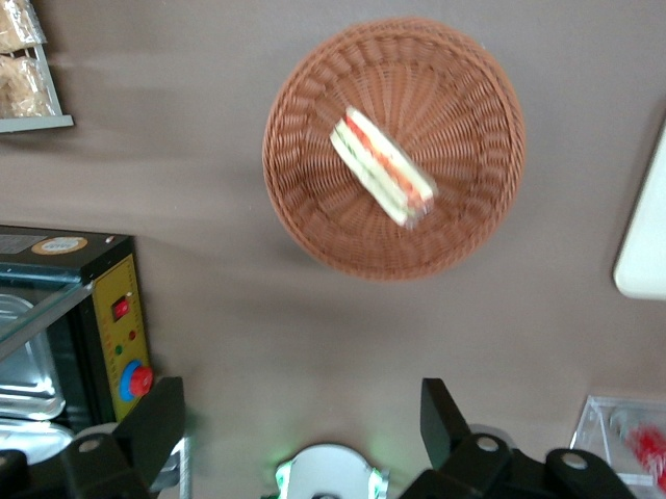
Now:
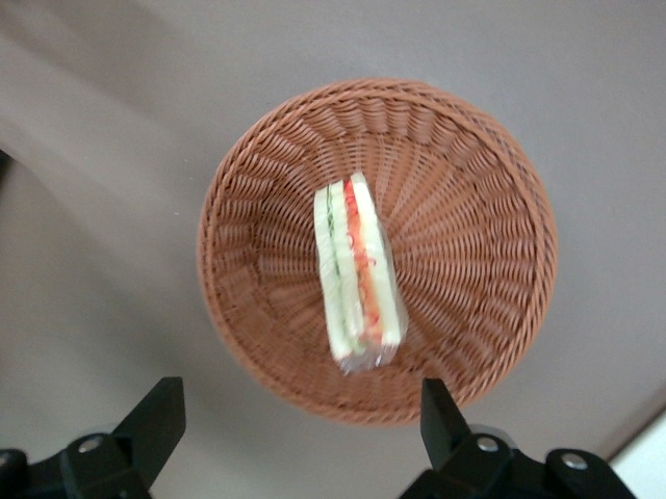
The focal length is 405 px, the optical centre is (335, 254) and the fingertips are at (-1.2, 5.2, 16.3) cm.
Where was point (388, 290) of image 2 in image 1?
[409, 167]
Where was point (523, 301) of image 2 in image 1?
[505, 125]
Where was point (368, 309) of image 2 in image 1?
[403, 185]
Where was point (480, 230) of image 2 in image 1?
[451, 95]
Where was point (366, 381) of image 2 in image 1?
[434, 240]
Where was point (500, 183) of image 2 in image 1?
[444, 57]
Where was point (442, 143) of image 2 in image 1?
[392, 55]
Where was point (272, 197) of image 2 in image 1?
[303, 158]
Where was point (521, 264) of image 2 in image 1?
[490, 100]
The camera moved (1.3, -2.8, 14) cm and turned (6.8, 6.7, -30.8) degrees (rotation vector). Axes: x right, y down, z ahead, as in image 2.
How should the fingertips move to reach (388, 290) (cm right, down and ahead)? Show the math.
Match in image 1: (409, 167)
Lens distortion: small
Without the rotation = (409, 167) rotated by (-6.8, -6.7, 30.8) degrees = (383, 251)
Disparity in y = 251 - 290 = -39 px
Pixels from centre = 251 - 254 = -3 px
Depth = (focal length * move down - pixels from centre * move ahead) / disparity = (405 * (-2.8) - (-3) * 14) / (-39) = (-1134 - (-42)) / (-39) = -1092 / (-39) = 28.0 cm
Right of the camera = (x - centre x) * depth / focal length = (388 - 335) * 28.0 / 405 = 3.7 cm
Down from the camera = (y - centre y) * depth / focal length = (290 - 254) * 28.0 / 405 = 2.5 cm
From the fingertips = (right, down, depth) - fingertips = (3.7, 2.5, 28.0) - (-1.2, 5.2, 16.3) = (4.9, -2.7, 11.7) cm
Between the fingers? no
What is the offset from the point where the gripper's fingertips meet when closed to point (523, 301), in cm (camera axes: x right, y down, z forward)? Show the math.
Match in image 1: (505, 125)
Lens distortion: small
Without the rotation = (505, 125) rotated by (-6.8, -6.7, 30.8) degrees = (478, 264)
Disparity in x = 478 - 523 = -45 px
Pixels from centre = 478 - 335 = 143 px
Depth = (focal length * move right - pixels from centre * move ahead) / disparity = (405 * 1.3 - 143 * 14) / (-45) = (526.5 - 2002) / (-45) = -1475.5 / (-45) = 32.8 cm
Right of the camera = (x - centre x) * depth / focal length = (523 - 335) * 32.8 / 405 = 15.2 cm
Down from the camera = (y - centre y) * depth / focal length = (301 - 254) * 32.8 / 405 = 3.8 cm
From the fingertips = (right, down, depth) - fingertips = (15.2, 3.8, 32.8) - (-1.2, 5.2, 16.3) = (16.4, -1.4, 16.5) cm
Between the fingers? no
